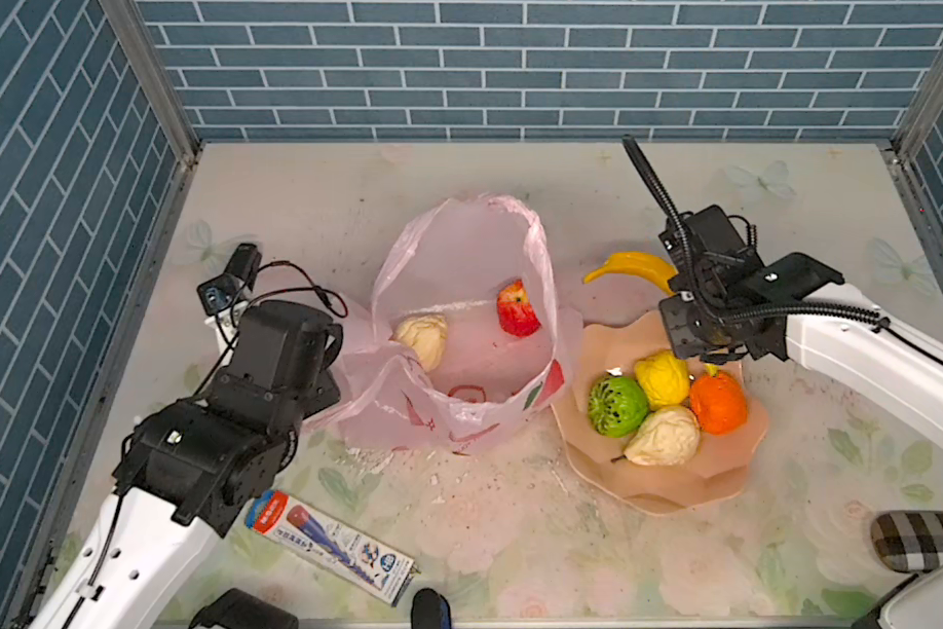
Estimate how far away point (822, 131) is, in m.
1.27
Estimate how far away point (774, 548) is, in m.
0.84
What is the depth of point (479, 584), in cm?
81.4
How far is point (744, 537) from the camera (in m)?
0.85
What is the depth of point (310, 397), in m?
0.68
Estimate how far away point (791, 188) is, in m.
1.19
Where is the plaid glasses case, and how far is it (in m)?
(904, 541), 0.811 m
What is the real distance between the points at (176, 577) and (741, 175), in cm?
97.4
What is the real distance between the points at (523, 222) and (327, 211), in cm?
55.3
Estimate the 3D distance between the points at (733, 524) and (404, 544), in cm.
37.2
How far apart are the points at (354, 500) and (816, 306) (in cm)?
56.8
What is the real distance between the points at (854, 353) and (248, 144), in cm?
102.8
